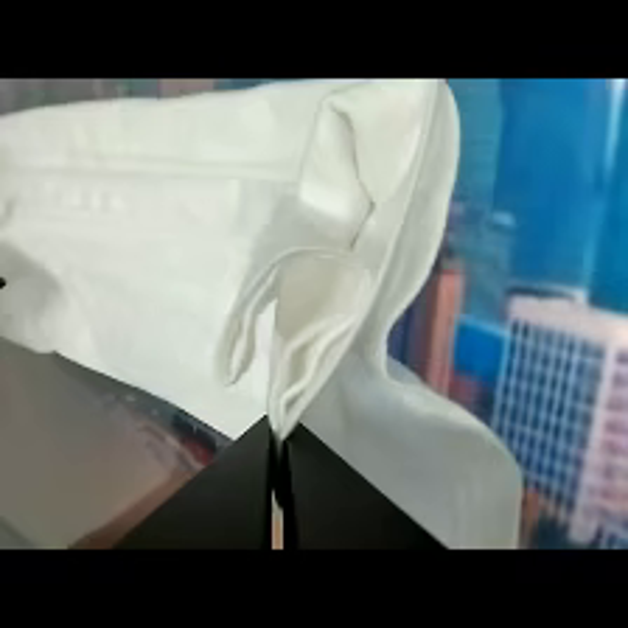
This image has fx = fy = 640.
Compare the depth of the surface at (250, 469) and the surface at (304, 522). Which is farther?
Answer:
The surface at (250, 469) is deeper.
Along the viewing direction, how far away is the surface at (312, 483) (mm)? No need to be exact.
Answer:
The camera is 147 millimetres from the surface at (312, 483).
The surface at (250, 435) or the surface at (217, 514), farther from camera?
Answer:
I think the surface at (250, 435).
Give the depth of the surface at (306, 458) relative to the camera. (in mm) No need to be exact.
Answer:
Depth: 161 millimetres.
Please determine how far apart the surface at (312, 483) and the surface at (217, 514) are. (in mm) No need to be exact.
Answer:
~26 millimetres
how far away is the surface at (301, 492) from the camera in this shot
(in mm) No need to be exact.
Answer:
That's 146 millimetres.
